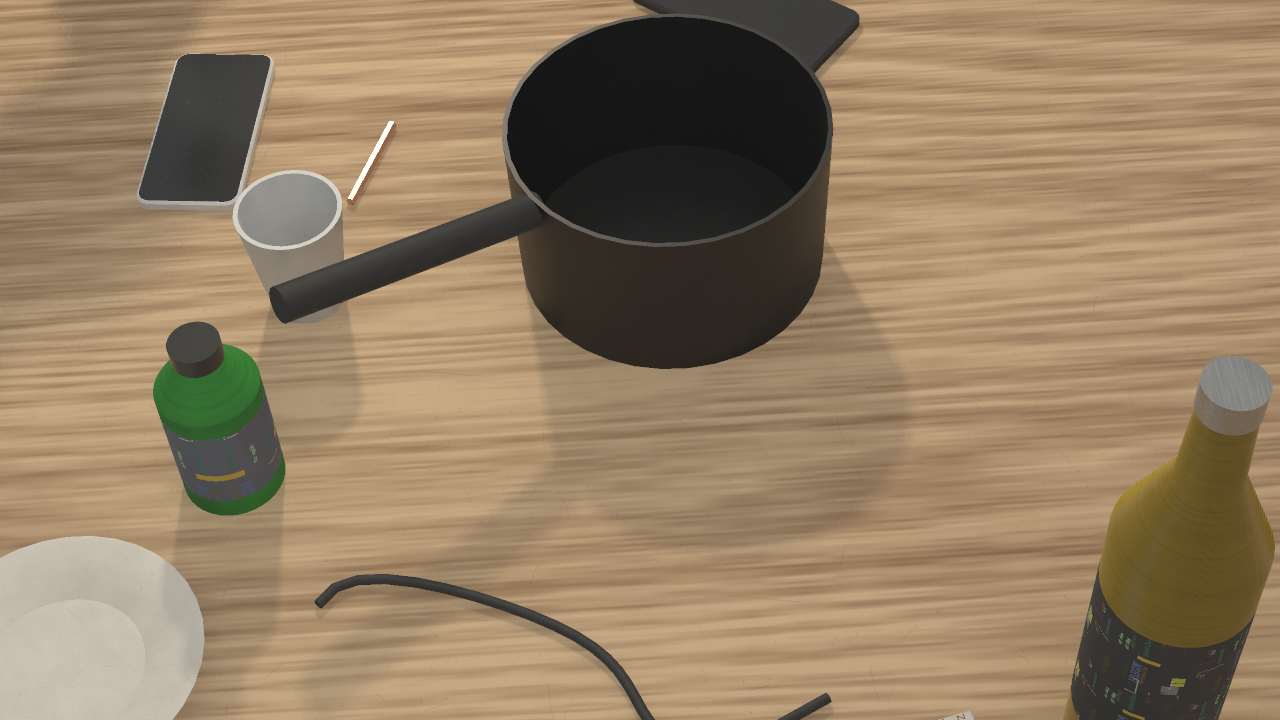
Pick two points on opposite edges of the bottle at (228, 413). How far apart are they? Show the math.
Real size ≈ 5.9 cm
Edge pixels: (166, 434), (267, 401)
Size in pixels = sqrt((267 - 166)^2 + (434 - 401)^2) = 106 px
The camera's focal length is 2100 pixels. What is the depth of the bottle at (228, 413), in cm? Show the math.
Distance = focal length * real size / size in pixels = 2100 * 5.9 / 106 = 116.9 cm
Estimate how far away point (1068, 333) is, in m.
1.299
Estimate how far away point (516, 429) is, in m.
1.268
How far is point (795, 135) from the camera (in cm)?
134.2
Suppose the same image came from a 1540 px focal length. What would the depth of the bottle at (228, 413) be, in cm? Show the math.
Distance = focal length * real size / size in pixels = 1540 * 5.9 / 106 = 85.7 cm
